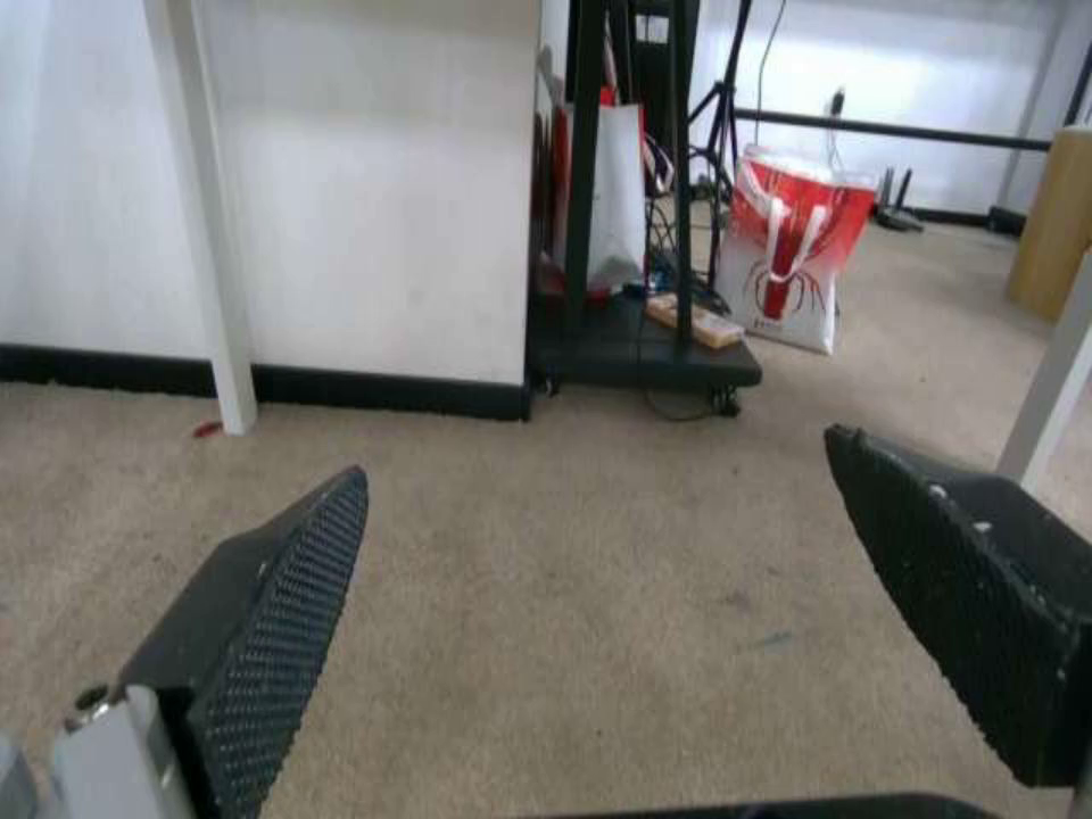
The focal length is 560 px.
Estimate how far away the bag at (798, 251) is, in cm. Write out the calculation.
Real size ≈ 25.0 cm
Edge pixels: (727, 232), (844, 264)
Size in pixels = √((844 - 727)² + (264 - 232)²) = 121 px
Depth = focal length × real size / size in pixels = 560 × 25.0 / 121 = 115.7 cm
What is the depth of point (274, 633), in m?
0.082
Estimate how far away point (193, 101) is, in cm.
66.6
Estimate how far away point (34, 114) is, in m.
0.736
